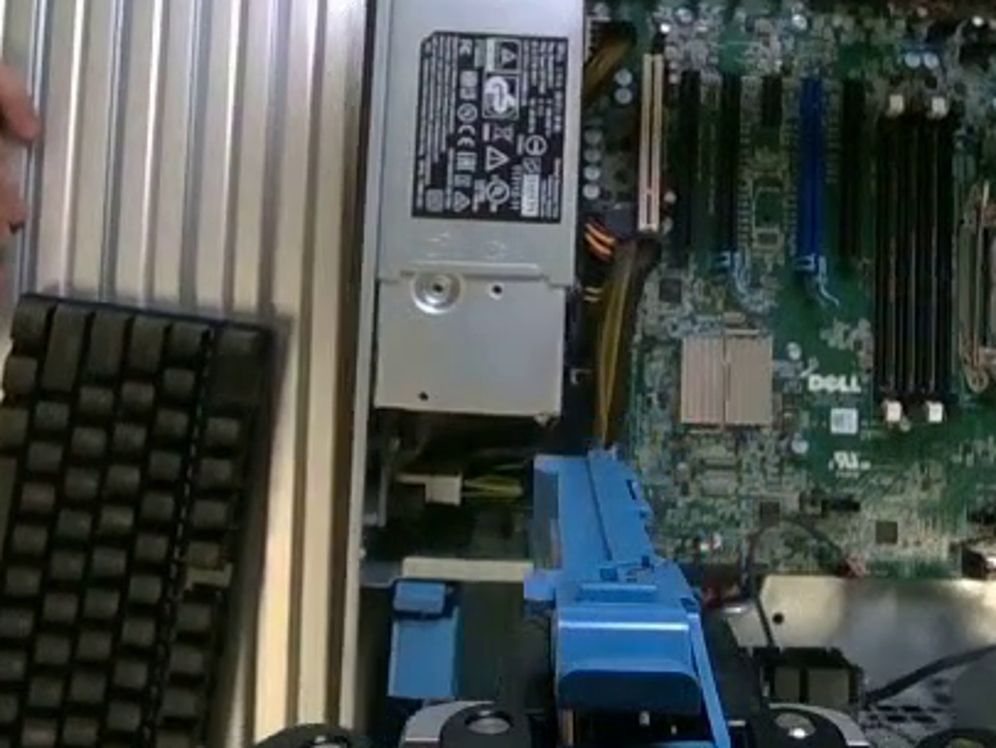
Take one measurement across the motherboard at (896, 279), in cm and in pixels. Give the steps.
True size ≈ 28.6 cm
Edge pixels: (895, 3), (899, 574)
Apparent size = √((899 − 895)² + (574 − 3)²) = 571 px
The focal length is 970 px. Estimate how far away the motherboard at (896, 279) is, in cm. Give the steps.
Distance = focal length × true size / apparent size = 970 × 28.6 / 571 = 48.6 cm
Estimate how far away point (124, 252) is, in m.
0.488
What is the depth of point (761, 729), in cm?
10.1
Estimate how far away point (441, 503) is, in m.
0.386
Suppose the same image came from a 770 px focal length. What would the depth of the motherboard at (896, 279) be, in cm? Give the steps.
Distance = focal length × true size / apparent size = 770 × 28.6 / 571 = 38.6 cm
